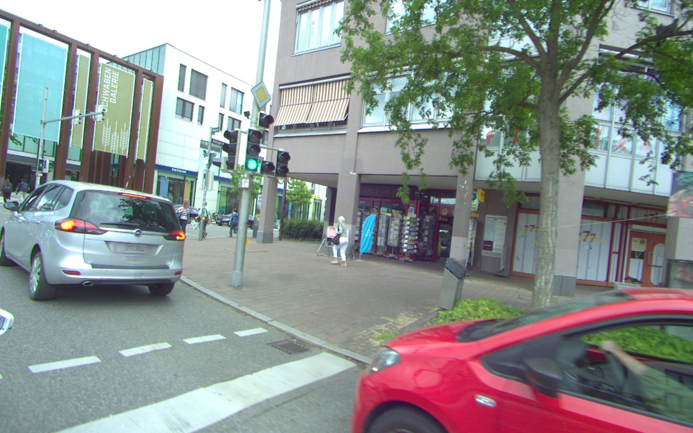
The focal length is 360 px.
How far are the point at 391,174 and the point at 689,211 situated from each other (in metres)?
9.45

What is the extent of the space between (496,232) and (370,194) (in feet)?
18.9

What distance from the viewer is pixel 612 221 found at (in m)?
13.6

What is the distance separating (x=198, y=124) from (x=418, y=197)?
33.5 meters

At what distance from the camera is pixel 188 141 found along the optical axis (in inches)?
1586

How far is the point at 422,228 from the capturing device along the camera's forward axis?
16642 millimetres

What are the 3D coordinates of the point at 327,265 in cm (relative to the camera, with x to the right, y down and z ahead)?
(-70, 126, 1191)

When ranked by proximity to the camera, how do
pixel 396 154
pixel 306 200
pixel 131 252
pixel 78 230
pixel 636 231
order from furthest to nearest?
pixel 306 200
pixel 636 231
pixel 396 154
pixel 131 252
pixel 78 230

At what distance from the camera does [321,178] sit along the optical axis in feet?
55.9

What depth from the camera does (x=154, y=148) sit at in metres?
35.0

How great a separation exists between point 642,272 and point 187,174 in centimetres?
4041

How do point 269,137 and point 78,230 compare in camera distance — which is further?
point 269,137

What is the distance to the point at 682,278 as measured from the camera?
5.08m

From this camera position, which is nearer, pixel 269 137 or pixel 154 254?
pixel 154 254

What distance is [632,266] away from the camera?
14.2 meters

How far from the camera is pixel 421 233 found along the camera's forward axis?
16.6 metres

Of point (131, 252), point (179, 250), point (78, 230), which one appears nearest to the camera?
point (78, 230)

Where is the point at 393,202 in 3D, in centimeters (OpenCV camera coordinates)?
(204, -102, 1605)

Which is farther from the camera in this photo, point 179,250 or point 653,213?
point 653,213

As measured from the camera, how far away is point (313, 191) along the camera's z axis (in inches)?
2348

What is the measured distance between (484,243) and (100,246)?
1307 cm

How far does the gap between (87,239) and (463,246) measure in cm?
1011

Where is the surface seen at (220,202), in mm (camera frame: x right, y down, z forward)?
(-16125, -2840, 44918)
